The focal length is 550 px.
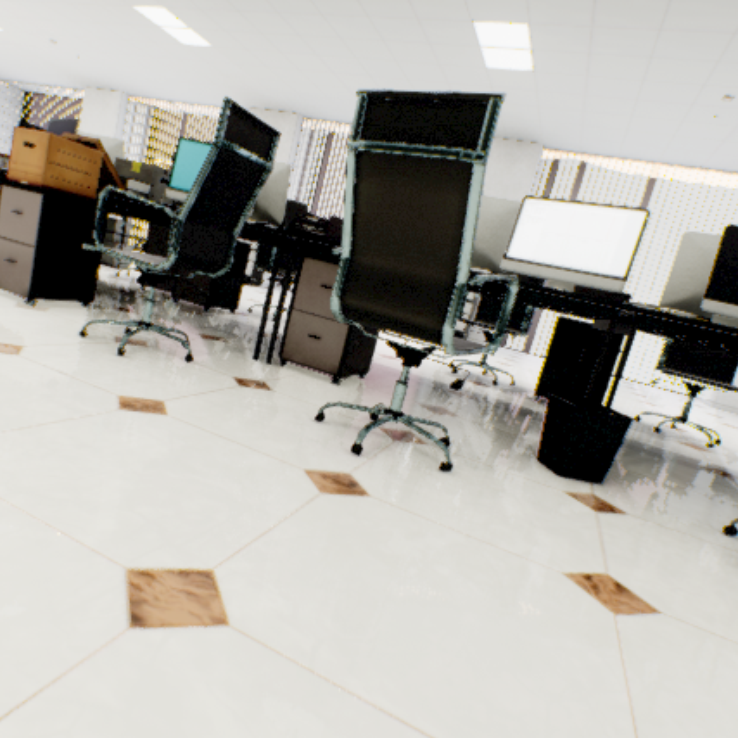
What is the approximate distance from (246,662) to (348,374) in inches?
91.0

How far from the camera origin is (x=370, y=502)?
1578mm

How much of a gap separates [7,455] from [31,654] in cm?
68

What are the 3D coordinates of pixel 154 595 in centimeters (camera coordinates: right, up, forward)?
(-37, -39, 92)

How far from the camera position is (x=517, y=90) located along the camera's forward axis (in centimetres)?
640

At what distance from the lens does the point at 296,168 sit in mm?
9753

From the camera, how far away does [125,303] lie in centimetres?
398

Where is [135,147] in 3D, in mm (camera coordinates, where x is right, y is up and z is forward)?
(-4951, 4664, 11136)

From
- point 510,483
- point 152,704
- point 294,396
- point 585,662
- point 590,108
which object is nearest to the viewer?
point 152,704

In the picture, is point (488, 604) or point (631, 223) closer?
point (488, 604)

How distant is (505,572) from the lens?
4.53 feet

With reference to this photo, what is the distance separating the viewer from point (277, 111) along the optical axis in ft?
30.9

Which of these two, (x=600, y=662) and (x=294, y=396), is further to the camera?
(x=294, y=396)

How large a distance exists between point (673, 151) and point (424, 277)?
7.03 m

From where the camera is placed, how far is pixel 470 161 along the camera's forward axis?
5.29 ft

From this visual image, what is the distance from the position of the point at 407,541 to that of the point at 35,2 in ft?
27.9

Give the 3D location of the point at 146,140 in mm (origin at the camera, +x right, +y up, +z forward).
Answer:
(-4816, 4894, 11351)

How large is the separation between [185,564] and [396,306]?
1129 mm

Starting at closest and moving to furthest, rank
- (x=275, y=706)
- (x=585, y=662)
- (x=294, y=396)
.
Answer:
(x=275, y=706) → (x=585, y=662) → (x=294, y=396)

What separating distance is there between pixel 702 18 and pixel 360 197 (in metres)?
4.02

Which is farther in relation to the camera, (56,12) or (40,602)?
(56,12)

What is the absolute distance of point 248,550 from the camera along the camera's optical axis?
1.15m

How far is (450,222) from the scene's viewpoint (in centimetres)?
174
